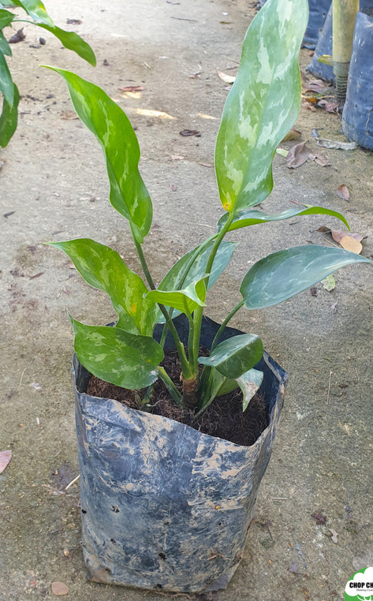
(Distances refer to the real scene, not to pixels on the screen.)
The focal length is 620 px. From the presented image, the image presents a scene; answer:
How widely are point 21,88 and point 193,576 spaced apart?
8.54 ft

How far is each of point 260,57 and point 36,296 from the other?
1279 mm

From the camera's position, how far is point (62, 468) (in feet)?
5.08

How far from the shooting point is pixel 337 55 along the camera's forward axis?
3024mm

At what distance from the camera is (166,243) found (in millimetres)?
2261

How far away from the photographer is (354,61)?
8.97 ft

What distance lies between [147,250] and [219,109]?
120 centimetres

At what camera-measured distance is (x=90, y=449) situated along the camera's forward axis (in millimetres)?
1108

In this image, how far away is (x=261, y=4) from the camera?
13.3 ft

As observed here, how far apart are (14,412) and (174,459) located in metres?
0.75

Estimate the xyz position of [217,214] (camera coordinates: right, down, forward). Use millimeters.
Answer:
(120, -334, 2428)

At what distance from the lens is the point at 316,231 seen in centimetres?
235

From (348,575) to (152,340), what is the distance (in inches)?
29.1

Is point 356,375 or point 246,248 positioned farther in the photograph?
point 246,248

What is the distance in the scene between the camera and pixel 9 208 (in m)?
2.37

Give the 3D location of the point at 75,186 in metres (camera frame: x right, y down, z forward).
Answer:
(-0.45, -0.46, 2.51)

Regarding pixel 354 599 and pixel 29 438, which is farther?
pixel 29 438

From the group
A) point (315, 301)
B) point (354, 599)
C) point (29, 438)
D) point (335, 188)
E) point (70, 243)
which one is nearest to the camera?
point (70, 243)

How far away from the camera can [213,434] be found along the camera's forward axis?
3.86 ft

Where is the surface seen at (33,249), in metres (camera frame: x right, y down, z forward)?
(-0.54, -0.18, 2.20)

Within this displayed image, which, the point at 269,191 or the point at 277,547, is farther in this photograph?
the point at 277,547

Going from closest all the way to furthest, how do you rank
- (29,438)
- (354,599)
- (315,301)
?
(354,599)
(29,438)
(315,301)

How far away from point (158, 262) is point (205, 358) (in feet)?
3.89
